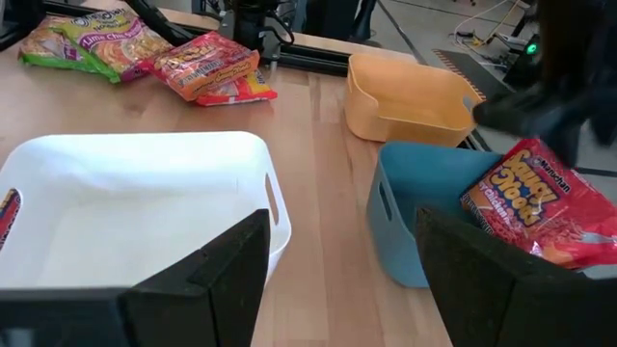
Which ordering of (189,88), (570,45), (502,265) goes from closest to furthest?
(502,265)
(570,45)
(189,88)

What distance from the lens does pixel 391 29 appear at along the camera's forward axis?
3.60m

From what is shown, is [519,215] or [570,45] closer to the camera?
[570,45]

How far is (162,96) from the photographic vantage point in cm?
45.4

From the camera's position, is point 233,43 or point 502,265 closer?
point 502,265

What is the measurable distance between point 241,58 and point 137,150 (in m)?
0.23

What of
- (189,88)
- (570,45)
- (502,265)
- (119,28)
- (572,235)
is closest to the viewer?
(502,265)

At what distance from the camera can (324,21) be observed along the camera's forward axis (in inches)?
83.06

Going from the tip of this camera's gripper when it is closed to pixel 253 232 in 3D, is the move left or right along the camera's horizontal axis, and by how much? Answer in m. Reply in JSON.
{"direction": "left", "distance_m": 0.025}

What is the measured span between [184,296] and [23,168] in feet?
0.88

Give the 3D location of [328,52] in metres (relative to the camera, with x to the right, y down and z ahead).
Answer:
(0.042, -0.243, 0.634)

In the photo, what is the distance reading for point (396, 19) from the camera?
3.86 meters

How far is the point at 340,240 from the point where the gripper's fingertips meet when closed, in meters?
0.23

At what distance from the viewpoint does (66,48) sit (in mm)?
437

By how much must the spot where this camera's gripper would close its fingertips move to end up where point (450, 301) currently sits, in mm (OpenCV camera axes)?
(27, 15, -28)

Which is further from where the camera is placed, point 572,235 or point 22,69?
point 22,69

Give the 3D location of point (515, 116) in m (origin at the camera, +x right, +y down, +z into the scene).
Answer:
(0.153, -0.041, 0.229)

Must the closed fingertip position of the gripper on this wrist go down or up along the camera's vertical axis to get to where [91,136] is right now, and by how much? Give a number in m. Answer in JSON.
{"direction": "up", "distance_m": 0.048}

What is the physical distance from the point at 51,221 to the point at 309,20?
7.165 feet

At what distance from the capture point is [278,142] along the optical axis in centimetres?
43.1

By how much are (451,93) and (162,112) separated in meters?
0.46

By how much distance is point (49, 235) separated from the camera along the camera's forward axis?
0.893ft

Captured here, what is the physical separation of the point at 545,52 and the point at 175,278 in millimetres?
309

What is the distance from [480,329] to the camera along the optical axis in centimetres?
7.0

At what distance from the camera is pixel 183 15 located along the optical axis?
0.67m

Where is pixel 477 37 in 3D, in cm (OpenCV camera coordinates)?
(218.5, -173.6, 398.7)

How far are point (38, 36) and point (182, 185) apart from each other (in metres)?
0.35
